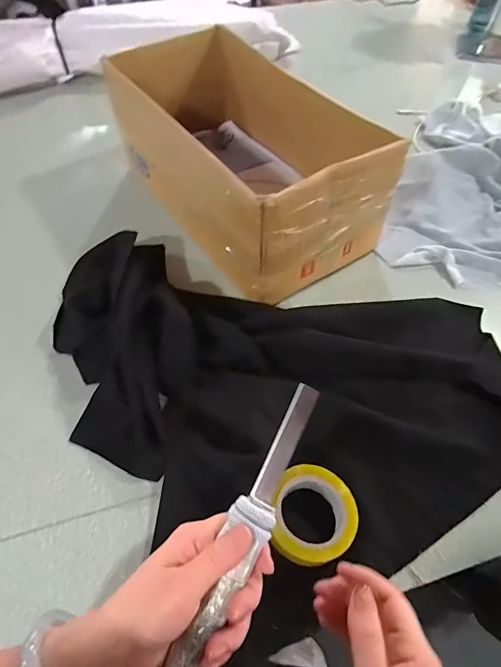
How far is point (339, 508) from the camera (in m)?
0.47
